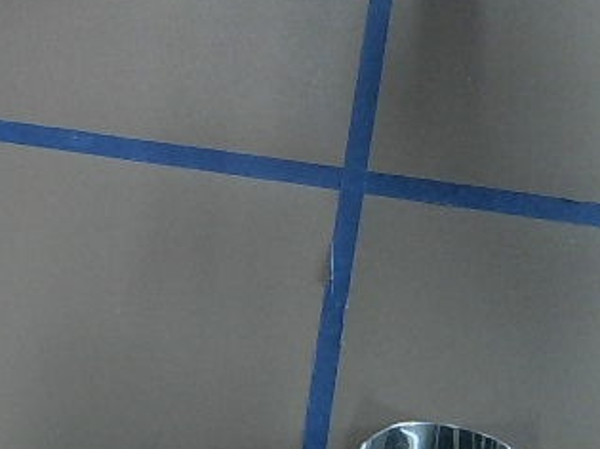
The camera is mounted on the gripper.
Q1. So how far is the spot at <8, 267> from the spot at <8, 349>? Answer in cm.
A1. About 3.5 cm.

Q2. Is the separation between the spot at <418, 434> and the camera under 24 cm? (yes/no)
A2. no

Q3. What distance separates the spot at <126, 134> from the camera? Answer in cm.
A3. It's about 38.5 cm away.

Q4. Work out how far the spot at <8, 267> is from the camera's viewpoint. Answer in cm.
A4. About 37.2 cm from the camera.

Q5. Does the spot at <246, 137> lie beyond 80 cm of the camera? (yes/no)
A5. no

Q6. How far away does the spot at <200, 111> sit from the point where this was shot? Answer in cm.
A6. Approximately 38.8 cm.

